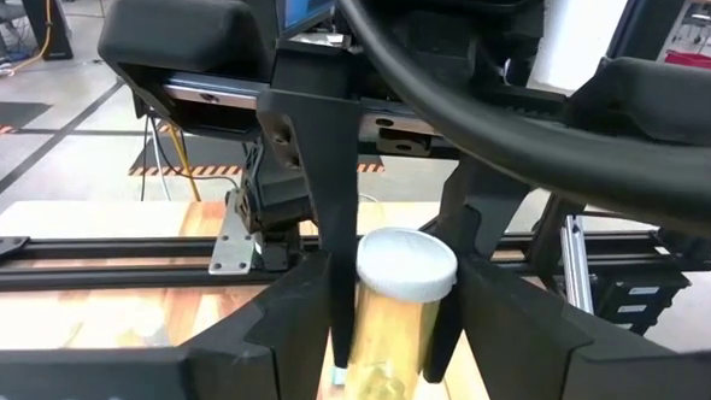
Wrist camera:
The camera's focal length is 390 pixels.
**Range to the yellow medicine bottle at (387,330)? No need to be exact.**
10 cm from the camera.

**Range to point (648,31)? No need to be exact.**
35 cm from the camera.

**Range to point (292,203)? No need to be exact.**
43 cm from the camera.

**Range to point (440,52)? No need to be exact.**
11 cm from the camera.

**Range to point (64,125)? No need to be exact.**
256 cm from the camera.

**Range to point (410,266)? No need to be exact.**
10 cm from the camera.

